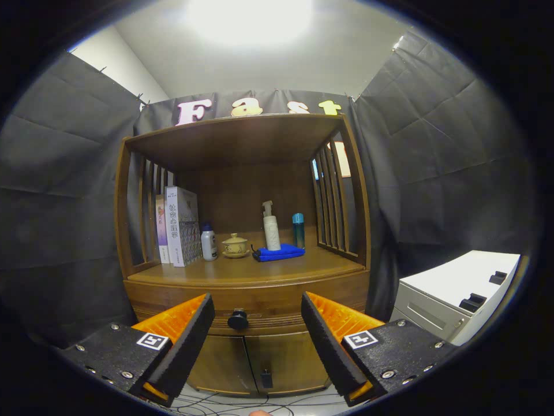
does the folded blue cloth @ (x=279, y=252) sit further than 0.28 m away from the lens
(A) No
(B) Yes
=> (B) Yes
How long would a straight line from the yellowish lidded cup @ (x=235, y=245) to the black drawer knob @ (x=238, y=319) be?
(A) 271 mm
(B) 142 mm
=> (A) 271 mm
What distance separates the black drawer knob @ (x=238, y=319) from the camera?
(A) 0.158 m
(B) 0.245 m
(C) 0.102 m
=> (B) 0.245 m
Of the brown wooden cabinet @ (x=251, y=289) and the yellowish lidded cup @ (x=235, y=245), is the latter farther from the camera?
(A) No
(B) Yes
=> (B) Yes
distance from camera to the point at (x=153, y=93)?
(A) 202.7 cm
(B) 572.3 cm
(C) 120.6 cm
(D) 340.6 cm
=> (C) 120.6 cm
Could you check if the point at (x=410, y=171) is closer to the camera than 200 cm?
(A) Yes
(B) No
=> (A) Yes
